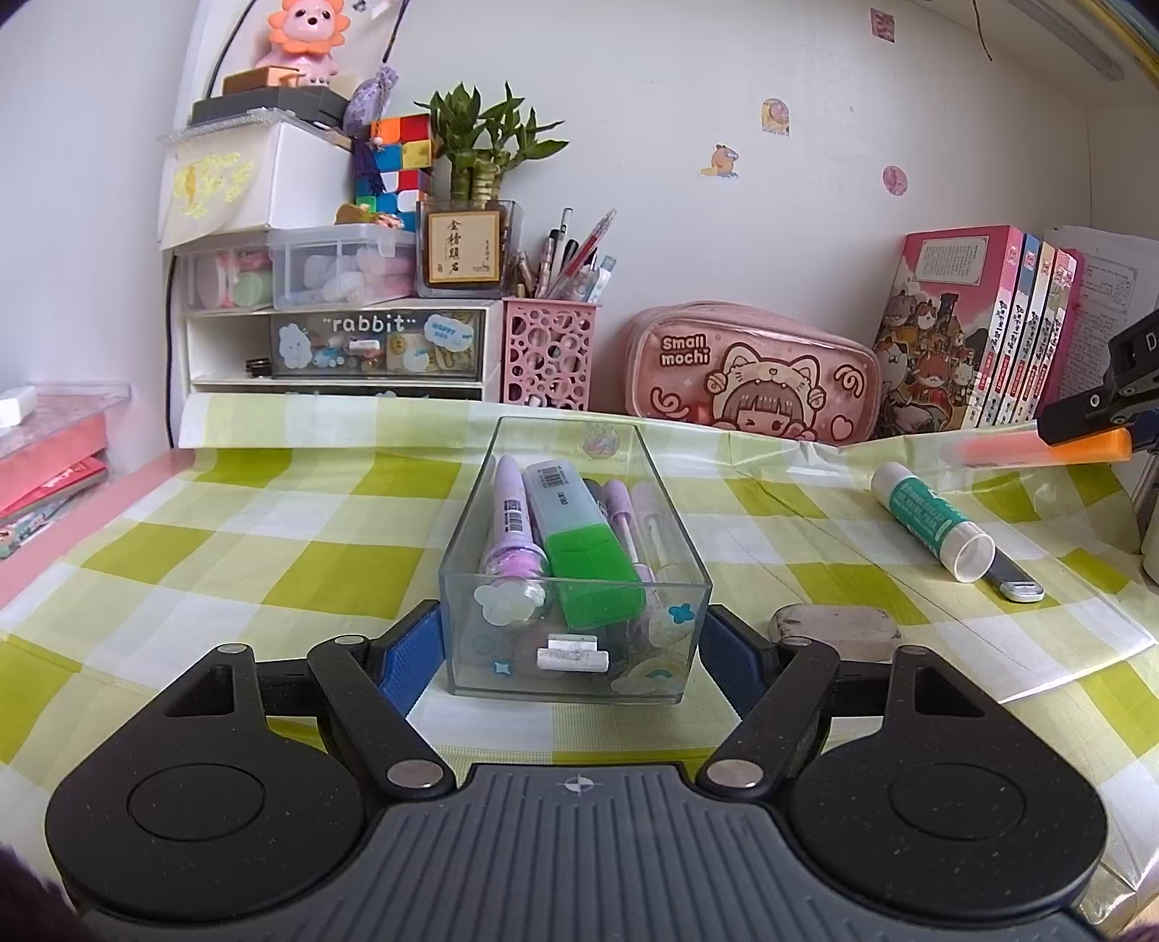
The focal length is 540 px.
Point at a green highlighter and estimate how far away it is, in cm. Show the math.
Location: (581, 548)
Opposite edges: (546, 554), (612, 532)
Apparent size = √((612 - 546)² + (554 - 532)²) = 70 px
Physical size ≈ 2.3 cm
Depth = focal length · physical size / apparent size = 540 · 2.3 / 70 = 17.7 cm
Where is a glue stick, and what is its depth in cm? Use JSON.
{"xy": [963, 548], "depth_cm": 22.7}
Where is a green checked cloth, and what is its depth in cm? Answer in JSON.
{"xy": [311, 518], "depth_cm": 25.3}
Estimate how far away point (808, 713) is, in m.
0.07
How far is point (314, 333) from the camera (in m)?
0.31
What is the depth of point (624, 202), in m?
0.43
